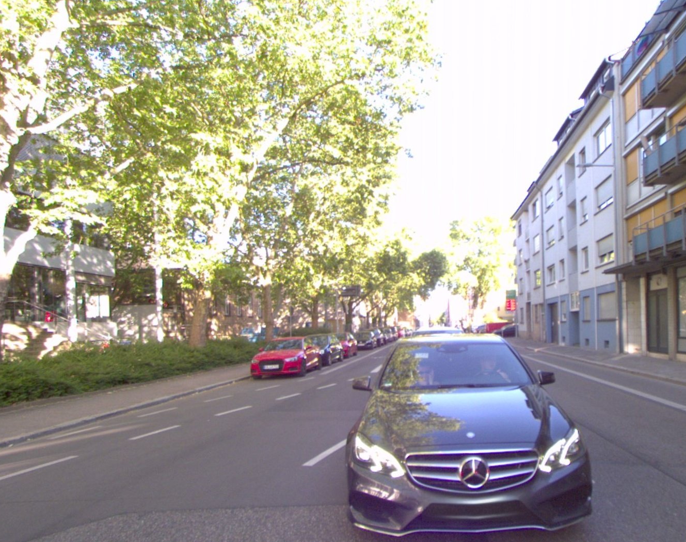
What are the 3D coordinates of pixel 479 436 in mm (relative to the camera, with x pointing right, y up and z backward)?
(1022, -1212, -3214)

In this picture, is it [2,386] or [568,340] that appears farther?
[568,340]

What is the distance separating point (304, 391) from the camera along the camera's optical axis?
13409 millimetres

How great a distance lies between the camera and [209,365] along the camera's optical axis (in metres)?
19.1

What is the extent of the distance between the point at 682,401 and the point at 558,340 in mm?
22944

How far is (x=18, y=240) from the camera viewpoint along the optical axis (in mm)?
12584

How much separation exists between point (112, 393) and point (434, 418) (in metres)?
12.4

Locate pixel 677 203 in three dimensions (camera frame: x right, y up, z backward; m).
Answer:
(11.85, 2.46, -15.10)

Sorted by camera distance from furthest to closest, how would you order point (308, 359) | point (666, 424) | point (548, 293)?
point (548, 293)
point (308, 359)
point (666, 424)

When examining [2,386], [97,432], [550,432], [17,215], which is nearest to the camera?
[550,432]

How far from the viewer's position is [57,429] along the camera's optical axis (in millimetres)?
9605

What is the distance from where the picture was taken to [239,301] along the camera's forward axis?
178 ft

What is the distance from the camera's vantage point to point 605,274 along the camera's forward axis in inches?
754

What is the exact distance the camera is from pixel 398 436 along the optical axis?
3.33 meters

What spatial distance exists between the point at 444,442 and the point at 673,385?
1117cm

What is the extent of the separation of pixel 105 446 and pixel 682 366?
627 inches

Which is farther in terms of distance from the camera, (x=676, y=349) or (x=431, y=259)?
(x=431, y=259)

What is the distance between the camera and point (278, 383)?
15848 millimetres

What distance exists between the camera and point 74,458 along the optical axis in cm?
735

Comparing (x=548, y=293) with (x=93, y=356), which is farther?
(x=548, y=293)

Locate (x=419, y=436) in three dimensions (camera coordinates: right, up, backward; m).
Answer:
(0.58, -1.20, -3.24)

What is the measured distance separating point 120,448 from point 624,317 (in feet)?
64.4

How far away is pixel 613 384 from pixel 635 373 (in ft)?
8.72
